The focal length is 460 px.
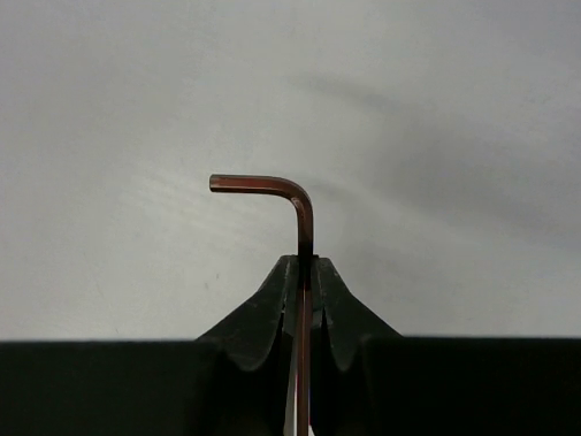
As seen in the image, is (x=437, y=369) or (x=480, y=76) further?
(x=480, y=76)

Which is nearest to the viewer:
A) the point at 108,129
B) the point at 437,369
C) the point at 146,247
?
the point at 437,369

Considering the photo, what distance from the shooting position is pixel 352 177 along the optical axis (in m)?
0.18

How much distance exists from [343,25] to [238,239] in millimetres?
97

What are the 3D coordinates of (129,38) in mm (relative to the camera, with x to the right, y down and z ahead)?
(-61, -68, 170)

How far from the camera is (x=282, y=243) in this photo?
198mm

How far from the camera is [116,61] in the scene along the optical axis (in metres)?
0.17

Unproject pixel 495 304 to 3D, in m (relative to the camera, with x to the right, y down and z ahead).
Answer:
(0.091, 0.038, 0.199)

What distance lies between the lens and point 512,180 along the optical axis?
17.5cm

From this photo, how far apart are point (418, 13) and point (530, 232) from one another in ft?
0.33

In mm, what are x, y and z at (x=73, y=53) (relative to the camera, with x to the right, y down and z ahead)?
(-84, -64, 175)

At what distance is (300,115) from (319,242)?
5.5 cm

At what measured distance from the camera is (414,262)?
195mm

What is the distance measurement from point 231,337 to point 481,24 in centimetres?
13.9

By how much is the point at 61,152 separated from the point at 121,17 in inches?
2.48

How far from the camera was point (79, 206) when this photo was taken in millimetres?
202

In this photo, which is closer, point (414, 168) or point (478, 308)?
point (414, 168)

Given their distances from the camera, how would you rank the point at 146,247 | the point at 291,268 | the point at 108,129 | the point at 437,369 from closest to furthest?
1. the point at 437,369
2. the point at 291,268
3. the point at 108,129
4. the point at 146,247

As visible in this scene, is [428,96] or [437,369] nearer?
[437,369]

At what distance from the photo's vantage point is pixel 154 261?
20.9cm

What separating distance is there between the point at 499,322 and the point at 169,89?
0.570ft

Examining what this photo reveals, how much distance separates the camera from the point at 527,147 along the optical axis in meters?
0.17

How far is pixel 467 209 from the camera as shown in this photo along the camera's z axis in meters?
0.18
